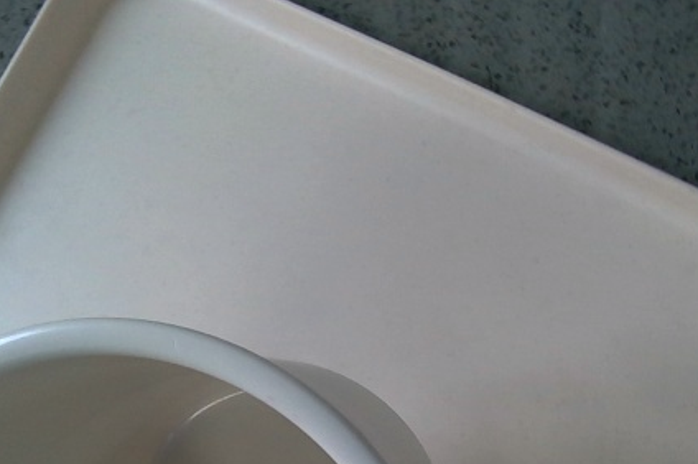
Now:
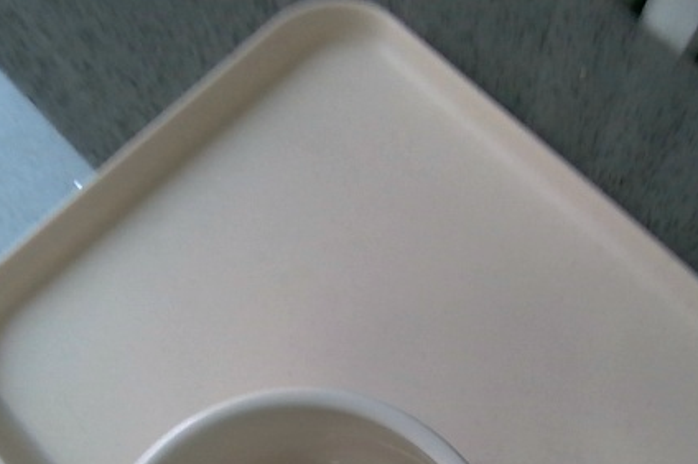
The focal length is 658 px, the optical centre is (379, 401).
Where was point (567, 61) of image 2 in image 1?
out of view
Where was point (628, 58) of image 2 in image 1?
out of view
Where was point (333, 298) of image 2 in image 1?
[199, 255]
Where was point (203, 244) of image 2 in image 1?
[57, 242]
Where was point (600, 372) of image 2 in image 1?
[480, 245]
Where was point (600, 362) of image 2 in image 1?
[477, 235]
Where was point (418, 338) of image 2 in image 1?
[293, 267]
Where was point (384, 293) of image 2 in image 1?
[247, 234]
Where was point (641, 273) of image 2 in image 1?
[495, 133]
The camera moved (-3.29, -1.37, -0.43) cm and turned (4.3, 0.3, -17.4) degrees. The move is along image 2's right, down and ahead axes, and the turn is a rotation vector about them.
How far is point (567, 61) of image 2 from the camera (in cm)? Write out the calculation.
Same point in image 1: out of view, so can't triangulate
Depth by eye ≈ 26.2 cm
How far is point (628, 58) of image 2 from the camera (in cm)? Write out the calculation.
Same point in image 1: out of view, so can't triangulate
Depth by eye ≈ 26.1 cm
